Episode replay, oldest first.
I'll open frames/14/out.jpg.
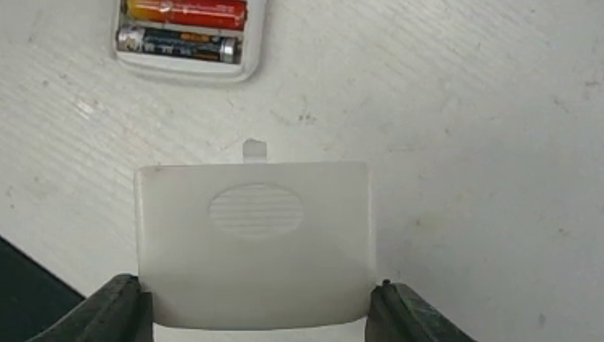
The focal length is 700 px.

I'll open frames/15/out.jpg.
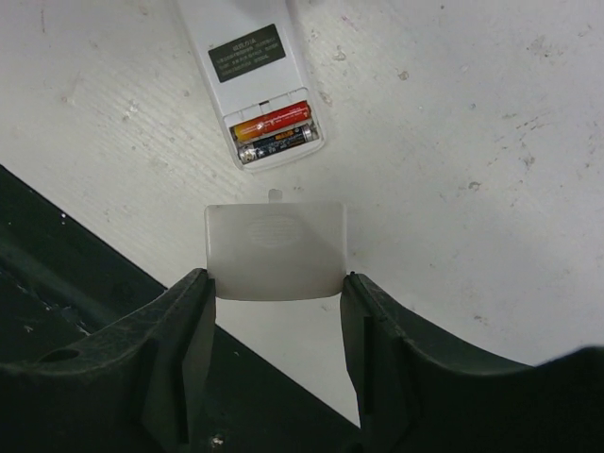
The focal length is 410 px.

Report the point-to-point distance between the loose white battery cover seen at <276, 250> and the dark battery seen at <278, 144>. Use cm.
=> 10.2cm
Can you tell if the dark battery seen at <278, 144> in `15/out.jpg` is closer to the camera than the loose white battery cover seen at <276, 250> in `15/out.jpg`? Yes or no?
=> no
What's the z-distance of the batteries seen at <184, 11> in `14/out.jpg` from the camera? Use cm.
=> 24.2cm
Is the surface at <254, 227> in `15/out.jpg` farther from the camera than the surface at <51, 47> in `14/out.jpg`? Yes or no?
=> no
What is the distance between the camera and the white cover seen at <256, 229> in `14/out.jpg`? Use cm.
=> 13.9cm
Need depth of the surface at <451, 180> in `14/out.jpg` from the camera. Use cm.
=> 25.1cm
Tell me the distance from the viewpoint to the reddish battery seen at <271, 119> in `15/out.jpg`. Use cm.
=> 22.2cm
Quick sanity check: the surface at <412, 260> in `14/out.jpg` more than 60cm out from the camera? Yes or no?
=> no
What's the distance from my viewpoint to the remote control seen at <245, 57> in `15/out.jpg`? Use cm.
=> 20.9cm
